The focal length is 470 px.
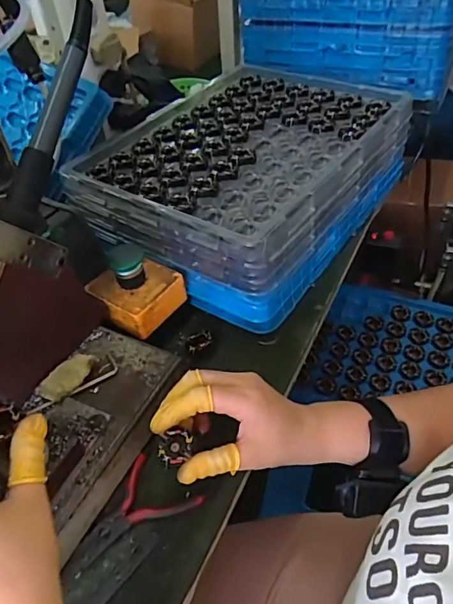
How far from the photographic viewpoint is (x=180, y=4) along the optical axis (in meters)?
0.990

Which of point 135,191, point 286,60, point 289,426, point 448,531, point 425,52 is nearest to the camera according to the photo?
point 448,531

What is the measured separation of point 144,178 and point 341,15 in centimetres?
53.7

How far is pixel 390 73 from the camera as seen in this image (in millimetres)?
821

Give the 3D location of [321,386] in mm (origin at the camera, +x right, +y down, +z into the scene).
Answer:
(148, 132, 738)

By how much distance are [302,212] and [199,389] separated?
206mm

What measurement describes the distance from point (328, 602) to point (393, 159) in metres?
0.513

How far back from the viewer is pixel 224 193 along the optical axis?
49.6 cm

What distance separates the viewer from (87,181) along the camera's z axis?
1.679 ft

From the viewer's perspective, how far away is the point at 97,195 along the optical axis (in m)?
0.504

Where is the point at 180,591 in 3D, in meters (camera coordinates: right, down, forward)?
(-0.033, 0.209, 0.341)

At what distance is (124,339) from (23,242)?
19.7cm

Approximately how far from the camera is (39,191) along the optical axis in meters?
0.266

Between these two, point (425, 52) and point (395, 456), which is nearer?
point (395, 456)

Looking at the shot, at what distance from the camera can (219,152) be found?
546 millimetres

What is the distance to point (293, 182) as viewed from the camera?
1.660 feet

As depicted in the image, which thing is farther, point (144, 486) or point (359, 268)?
point (359, 268)

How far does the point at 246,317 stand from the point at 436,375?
42.8cm

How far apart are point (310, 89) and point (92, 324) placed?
1.451 feet

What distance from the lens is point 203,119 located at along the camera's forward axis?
1.999ft

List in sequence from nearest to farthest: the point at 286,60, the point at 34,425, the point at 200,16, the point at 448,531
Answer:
1. the point at 448,531
2. the point at 34,425
3. the point at 286,60
4. the point at 200,16

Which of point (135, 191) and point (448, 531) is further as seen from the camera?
point (135, 191)

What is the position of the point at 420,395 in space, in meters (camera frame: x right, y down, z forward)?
(0.182, 0.087, 0.441)
